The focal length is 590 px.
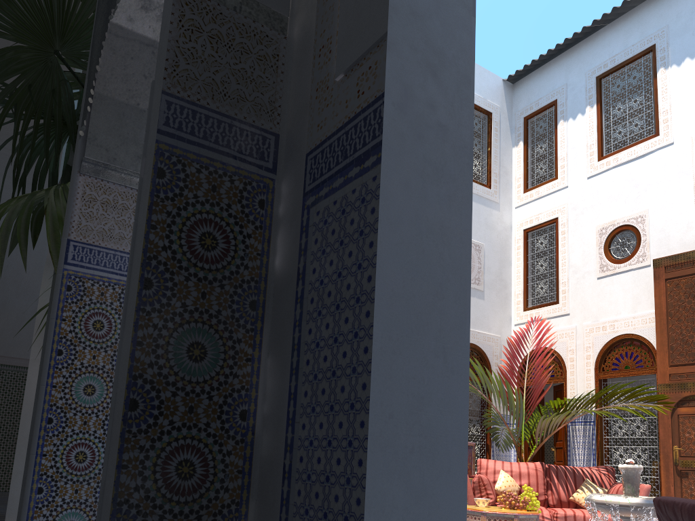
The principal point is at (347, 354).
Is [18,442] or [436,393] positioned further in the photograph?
[18,442]

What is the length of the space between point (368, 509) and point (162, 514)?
61 cm

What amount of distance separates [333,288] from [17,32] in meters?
2.84

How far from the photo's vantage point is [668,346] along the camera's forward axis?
5.13 metres

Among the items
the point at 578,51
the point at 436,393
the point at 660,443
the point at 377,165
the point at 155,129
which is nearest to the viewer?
the point at 436,393

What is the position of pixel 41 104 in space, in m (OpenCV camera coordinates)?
(-1.60, -1.31, 3.11)

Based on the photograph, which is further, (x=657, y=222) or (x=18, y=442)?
(x=657, y=222)

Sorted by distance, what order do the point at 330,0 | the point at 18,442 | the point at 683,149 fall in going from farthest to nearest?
the point at 683,149 → the point at 18,442 → the point at 330,0

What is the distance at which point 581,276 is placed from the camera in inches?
240

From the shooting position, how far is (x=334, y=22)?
1191 mm

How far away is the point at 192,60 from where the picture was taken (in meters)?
1.24

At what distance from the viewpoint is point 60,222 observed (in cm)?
284

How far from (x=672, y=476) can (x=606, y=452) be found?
2.58ft

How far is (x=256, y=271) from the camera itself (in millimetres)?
1265

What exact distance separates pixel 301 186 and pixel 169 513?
70cm

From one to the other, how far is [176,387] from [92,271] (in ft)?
3.89

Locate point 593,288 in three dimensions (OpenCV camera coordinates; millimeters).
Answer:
(2462, -658, 5950)

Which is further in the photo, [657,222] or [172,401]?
[657,222]

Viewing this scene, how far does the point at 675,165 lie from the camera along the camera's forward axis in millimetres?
5419

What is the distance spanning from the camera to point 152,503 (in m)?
1.09

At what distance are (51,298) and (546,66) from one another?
6.10 metres

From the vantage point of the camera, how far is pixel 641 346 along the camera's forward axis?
17.9 feet

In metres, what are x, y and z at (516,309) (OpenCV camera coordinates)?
(1.92, -0.51, 6.74)
